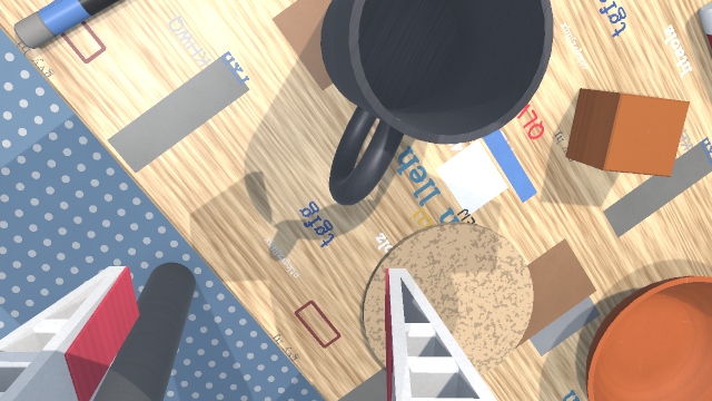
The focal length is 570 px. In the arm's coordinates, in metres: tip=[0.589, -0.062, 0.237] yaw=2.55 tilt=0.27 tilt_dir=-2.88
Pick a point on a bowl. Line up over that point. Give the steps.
Bowl: pixel (655, 344)
Spot straight below the gripper: (261, 172)
Gap right in the picture: about 0.221 m
Gap up in the picture: about -0.108 m
Picture right, in the arm's axes = (cos(yaw), sin(yaw)) = (cos(2.55), sin(2.55)) = (-0.830, 0.558)
Picture up, in the arm's axes = (-sin(yaw), cos(yaw)) = (-0.558, -0.830)
Move = gap right * picture right + gap up * picture up = 0.221 * (-0.830, 0.558) + (-0.108) * (-0.558, -0.830) = (-0.123, 0.213) m
Target = tip + move = (0.589, -0.062) + (-0.123, 0.213) = (0.466, 0.151) m
Length of the move = sqrt((-0.123)^2 + 0.213^2) = 0.246 m
Lined up to begin with (within 0.02 m)? 0.246 >= 0.02, so no
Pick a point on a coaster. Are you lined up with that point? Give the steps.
Coaster: pixel (460, 289)
Spot straight below the gripper: (261, 172)
Gap right in the picture: about 0.100 m
Gap up in the picture: about -0.065 m
Picture right, in the arm's axes = (cos(yaw), sin(yaw)) = (cos(2.55), sin(2.55)) = (-0.830, 0.558)
Picture up, in the arm's axes = (-sin(yaw), cos(yaw)) = (-0.558, -0.830)
Move = gap right * picture right + gap up * picture up = 0.100 * (-0.830, 0.558) + (-0.065) * (-0.558, -0.830) = (-0.047, 0.110) m
Target = tip + move = (0.589, -0.062) + (-0.047, 0.110) = (0.542, 0.048) m
Length of the move = sqrt((-0.047)^2 + 0.110^2) = 0.120 m
Lined up (within 0.02 m)? 0.120 >= 0.02, so no
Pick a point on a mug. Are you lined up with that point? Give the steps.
Mug: pixel (428, 75)
Spot straight below the gripper: (261, 172)
Gap right in the picture: about 0.080 m
Gap up in the picture: about 0.044 m
Picture right, in the arm's axes = (cos(yaw), sin(yaw)) = (cos(2.55), sin(2.55)) = (-0.830, 0.558)
Picture up, in the arm's axes = (-sin(yaw), cos(yaw)) = (-0.558, -0.830)
Move = gap right * picture right + gap up * picture up = 0.080 * (-0.830, 0.558) + 0.044 * (-0.558, -0.830) = (-0.091, 0.008) m
Target = tip + move = (0.589, -0.062) + (-0.091, 0.008) = (0.498, -0.054) m
Length of the move = sqrt((-0.091)^2 + 0.008^2) = 0.091 m
Lined up (within 0.02 m)? 0.091 >= 0.02, so no
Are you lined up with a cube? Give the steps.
Cube: pixel (626, 131)
Spot straight below the gripper: (261, 172)
Gap right in the picture: about 0.165 m
Gap up in the picture: about 0.020 m
Picture right, in the arm's axes = (cos(yaw), sin(yaw)) = (cos(2.55), sin(2.55)) = (-0.830, 0.558)
Picture up, in the arm's axes = (-sin(yaw), cos(yaw)) = (-0.558, -0.830)
Move = gap right * picture right + gap up * picture up = 0.165 * (-0.830, 0.558) + 0.020 * (-0.558, -0.830) = (-0.148, 0.075) m
Target = tip + move = (0.589, -0.062) + (-0.148, 0.075) = (0.441, 0.013) m
Length of the move = sqrt((-0.148)^2 + 0.075^2) = 0.166 m
Lined up (within 0.02 m)? 0.166 >= 0.02, so no
